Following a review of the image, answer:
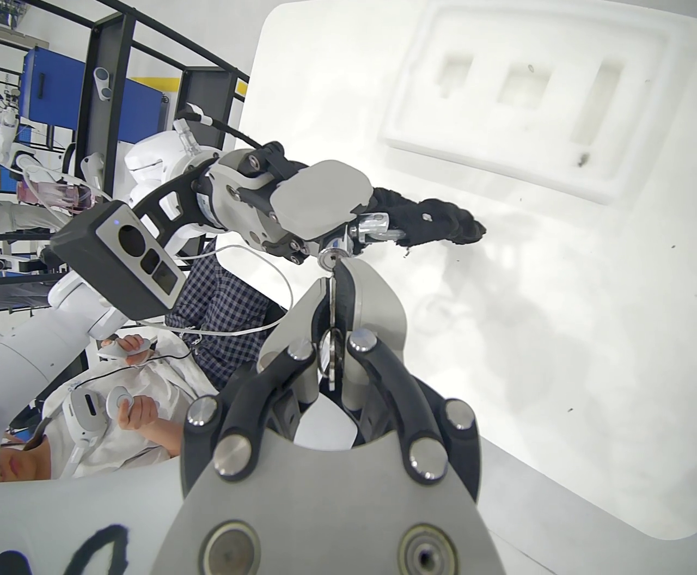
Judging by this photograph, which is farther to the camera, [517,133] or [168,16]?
[168,16]

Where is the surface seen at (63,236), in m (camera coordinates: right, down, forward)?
(-0.137, -0.021, 0.121)

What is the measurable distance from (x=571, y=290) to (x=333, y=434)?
1.361ft

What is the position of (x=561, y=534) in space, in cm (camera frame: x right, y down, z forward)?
(80.2, 92.5, 81.3)

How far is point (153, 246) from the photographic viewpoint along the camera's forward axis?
0.518 feet

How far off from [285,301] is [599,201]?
53.8 cm

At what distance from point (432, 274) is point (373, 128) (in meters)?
0.26

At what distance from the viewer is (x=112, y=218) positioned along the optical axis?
0.13 metres

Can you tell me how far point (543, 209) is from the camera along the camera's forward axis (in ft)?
1.07

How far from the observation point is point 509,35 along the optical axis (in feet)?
0.98

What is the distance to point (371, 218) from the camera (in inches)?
5.80

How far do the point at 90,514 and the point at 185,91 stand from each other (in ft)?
4.44

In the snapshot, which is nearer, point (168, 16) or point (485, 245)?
point (485, 245)

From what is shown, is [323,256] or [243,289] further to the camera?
[243,289]

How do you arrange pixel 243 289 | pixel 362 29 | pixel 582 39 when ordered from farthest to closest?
pixel 243 289
pixel 362 29
pixel 582 39

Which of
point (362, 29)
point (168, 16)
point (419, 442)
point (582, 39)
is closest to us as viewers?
point (419, 442)

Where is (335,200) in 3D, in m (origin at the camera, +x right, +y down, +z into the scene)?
(-0.003, -0.042, 0.141)

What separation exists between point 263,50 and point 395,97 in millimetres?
360

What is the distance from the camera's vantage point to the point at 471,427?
0.219 ft

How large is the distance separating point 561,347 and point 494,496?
100.8cm

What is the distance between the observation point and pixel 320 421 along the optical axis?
0.45 meters

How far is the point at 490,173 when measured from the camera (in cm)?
35.2

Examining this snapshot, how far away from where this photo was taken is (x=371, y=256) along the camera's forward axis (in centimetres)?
46.0
